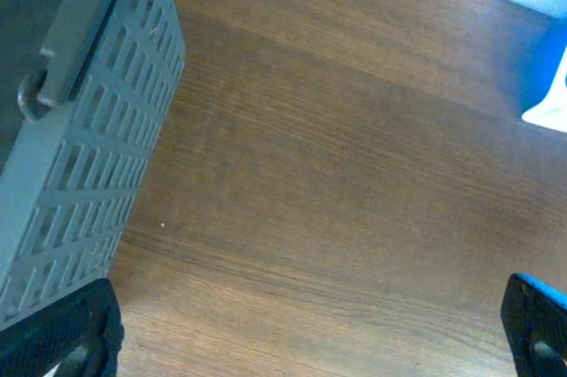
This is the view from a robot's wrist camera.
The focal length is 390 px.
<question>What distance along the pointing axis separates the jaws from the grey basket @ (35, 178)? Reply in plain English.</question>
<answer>For the fingertips to be even with the grey basket, the arm must advance 2.8 inches.</answer>
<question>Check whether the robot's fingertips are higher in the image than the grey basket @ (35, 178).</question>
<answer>No.</answer>
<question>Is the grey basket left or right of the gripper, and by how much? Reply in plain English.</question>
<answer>For the fingers to line up with the grey basket, the hand should shift 4.6 inches to the left.</answer>
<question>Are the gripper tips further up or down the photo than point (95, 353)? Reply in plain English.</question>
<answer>In the photo, the gripper tips appear further up.</answer>
